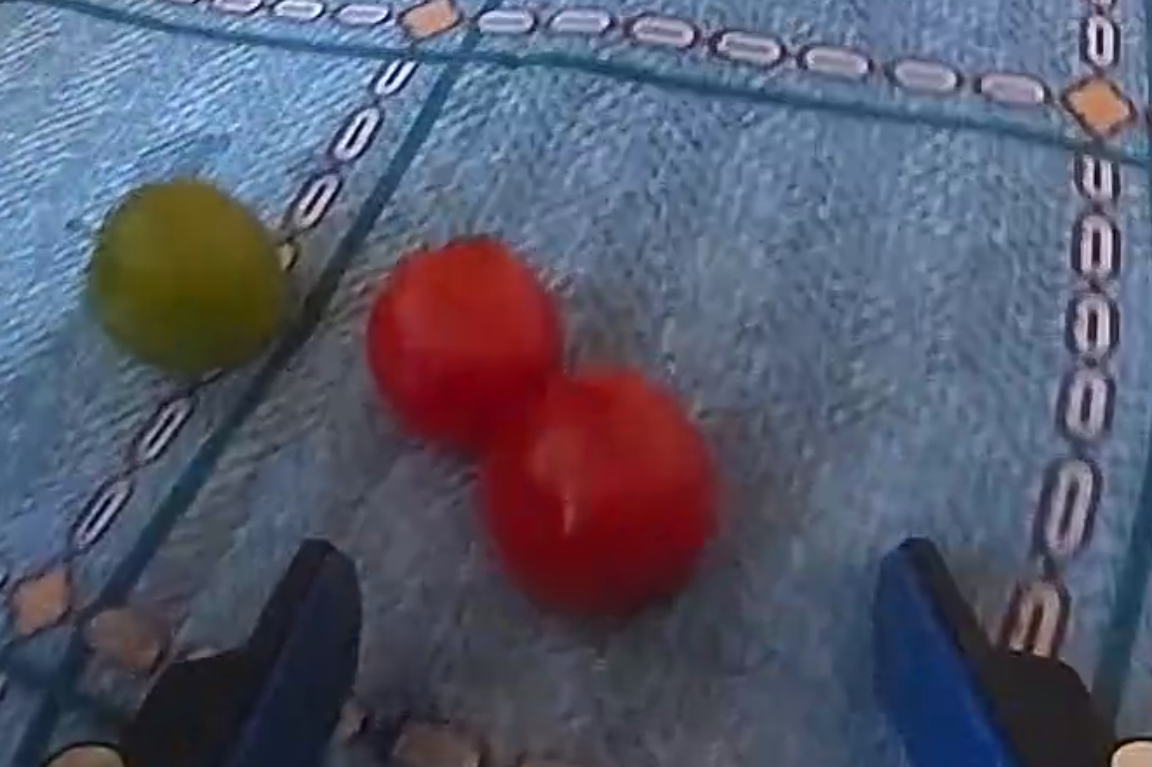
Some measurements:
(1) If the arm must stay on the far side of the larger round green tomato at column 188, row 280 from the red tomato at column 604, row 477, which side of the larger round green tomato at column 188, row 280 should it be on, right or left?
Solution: left
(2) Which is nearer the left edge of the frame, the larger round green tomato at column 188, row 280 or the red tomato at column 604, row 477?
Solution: the larger round green tomato
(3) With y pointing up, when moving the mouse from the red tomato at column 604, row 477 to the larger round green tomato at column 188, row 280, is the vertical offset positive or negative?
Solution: positive
